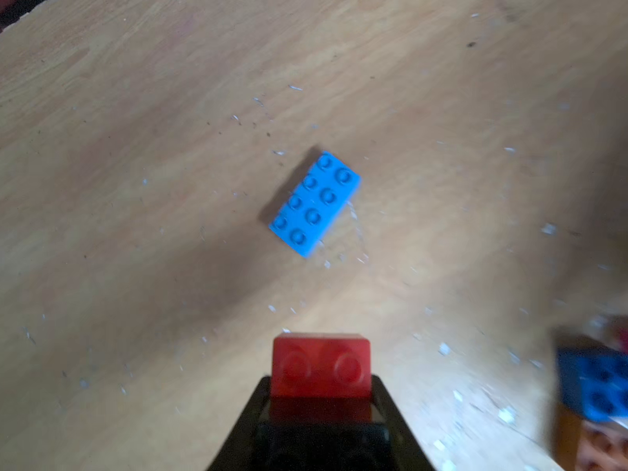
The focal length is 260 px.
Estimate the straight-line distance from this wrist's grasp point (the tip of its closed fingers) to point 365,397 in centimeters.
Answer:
2.1

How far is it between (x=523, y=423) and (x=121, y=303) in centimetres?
29.3

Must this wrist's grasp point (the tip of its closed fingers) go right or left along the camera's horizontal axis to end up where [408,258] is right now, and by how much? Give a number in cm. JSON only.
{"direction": "right", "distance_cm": 6.6}

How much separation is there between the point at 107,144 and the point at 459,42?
288mm

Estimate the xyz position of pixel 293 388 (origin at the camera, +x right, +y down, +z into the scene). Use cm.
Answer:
(-0.6, 4.5, 8.3)

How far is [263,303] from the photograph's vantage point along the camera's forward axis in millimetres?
193

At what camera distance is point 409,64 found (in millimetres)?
201

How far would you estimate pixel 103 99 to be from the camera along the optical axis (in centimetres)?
22.4

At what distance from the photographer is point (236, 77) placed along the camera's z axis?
0.214 m

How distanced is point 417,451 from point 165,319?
7.62 inches

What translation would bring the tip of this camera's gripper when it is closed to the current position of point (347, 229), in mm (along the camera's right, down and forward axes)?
(25, -55, 98)

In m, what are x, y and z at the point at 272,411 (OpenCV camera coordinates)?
(-0.012, 0.046, 0.074)

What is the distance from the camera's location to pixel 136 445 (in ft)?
0.624

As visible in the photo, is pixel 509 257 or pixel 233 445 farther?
pixel 509 257

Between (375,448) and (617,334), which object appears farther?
(617,334)

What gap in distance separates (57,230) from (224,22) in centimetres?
21.1

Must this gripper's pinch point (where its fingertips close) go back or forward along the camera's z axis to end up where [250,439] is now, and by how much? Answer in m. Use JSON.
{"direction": "back", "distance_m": 0.029}

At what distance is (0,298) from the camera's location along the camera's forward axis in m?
0.213

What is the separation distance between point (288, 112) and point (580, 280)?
231 millimetres

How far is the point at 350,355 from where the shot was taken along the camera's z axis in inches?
3.29

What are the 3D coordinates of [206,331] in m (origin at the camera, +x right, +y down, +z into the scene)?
(-0.079, 0.066, 0.194)

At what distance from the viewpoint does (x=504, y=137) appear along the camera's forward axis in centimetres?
18.9

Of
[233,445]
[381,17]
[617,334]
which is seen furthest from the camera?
[381,17]

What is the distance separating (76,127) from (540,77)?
1.200 feet

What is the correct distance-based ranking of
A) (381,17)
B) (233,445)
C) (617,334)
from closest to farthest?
1. (233,445)
2. (617,334)
3. (381,17)

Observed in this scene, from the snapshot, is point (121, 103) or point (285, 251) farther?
point (121, 103)

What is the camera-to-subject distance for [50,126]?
226 millimetres
